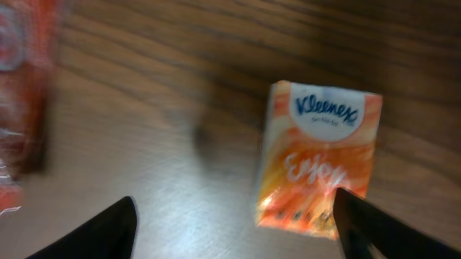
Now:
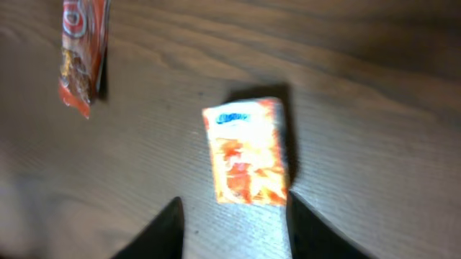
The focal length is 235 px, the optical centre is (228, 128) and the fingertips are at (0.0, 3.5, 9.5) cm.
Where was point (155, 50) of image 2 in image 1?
[151, 103]
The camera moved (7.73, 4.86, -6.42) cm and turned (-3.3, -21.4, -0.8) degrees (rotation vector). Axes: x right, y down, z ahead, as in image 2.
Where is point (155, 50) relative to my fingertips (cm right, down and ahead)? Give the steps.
Same point in image 1: (151, 103)
Lens distortion: small
With the camera's turn undone = (151, 103) rotated by (3.3, 21.4, 0.8) degrees = (242, 90)
Shift in x = 242 - 155 = 87 px
Pixels from centre = 242 - 228 = 14 px
Depth = (focal length * move right - pixels from centre * move ahead) / shift = (235 * 7.73 - 14 * (-6.42)) / 87 = (1816.55 - (-89.88)) / 87 = 1906.43 / 87 = 21.9 cm
Right of the camera = (x - centre x) * depth / focal length = (155 - 228) * 21.9 / 235 = -6.8 cm
Down from the camera = (y - centre y) * depth / focal length = (50 - 128) * 21.9 / 235 = -7.3 cm
From the fingertips = (right, down, depth) - fingertips = (-6.8, -7.3, 21.9) - (0.0, 3.5, 9.5) = (-6.8, -10.8, 12.4) cm
Between the fingers? no
